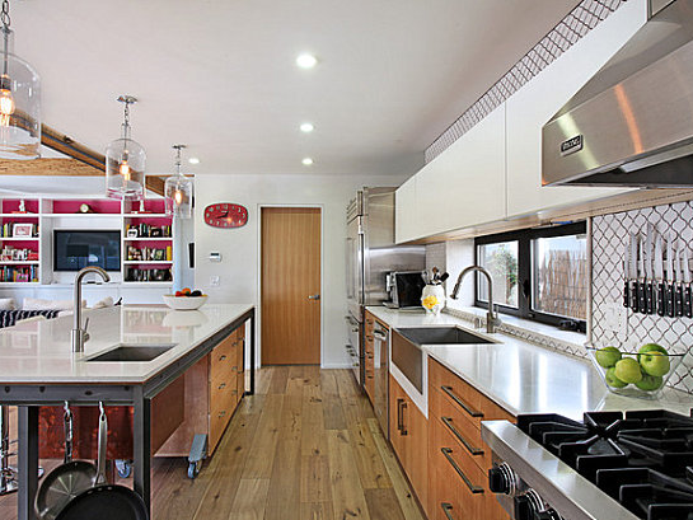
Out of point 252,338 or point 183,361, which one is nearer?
point 183,361

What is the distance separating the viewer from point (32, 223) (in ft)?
24.9

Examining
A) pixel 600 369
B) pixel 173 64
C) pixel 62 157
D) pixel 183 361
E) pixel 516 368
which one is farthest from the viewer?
pixel 62 157

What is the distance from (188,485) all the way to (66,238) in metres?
6.76

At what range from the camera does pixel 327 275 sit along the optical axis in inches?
221

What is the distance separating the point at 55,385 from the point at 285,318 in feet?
13.5

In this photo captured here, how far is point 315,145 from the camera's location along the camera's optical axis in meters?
4.27

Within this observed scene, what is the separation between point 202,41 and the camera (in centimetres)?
226

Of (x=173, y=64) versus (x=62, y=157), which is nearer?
(x=173, y=64)

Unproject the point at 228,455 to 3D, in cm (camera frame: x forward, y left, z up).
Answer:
(297, 83, -137)

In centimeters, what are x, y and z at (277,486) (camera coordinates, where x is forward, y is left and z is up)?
(256, 41, -136)

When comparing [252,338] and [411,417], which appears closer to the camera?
[411,417]

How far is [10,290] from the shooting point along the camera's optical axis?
7.40 m

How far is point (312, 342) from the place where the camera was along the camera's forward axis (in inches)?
225

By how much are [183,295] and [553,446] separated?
3240mm

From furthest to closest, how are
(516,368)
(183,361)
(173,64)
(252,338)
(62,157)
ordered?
(62,157) > (252,338) > (173,64) > (183,361) > (516,368)

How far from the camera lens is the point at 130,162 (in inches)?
126

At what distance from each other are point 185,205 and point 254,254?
145 cm

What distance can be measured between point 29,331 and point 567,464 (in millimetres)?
3002

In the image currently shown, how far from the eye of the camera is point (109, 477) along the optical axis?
2.17 metres

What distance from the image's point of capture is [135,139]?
13.3 feet

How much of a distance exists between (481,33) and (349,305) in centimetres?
360

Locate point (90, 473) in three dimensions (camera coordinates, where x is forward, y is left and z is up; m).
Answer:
(1.77, 1.08, -0.90)
